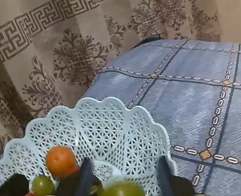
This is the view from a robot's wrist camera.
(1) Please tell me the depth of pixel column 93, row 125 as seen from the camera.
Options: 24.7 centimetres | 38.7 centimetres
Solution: 24.7 centimetres
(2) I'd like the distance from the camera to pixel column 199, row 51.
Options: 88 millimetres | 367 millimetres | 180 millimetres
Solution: 367 millimetres
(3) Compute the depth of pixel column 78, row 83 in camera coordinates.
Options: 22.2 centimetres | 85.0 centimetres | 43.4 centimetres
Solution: 43.4 centimetres
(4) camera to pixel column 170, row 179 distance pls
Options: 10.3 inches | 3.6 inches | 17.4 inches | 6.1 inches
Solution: 3.6 inches
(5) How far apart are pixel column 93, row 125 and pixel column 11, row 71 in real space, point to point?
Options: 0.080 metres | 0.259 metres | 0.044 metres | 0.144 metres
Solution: 0.144 metres
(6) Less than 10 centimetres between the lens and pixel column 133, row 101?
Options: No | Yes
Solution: No
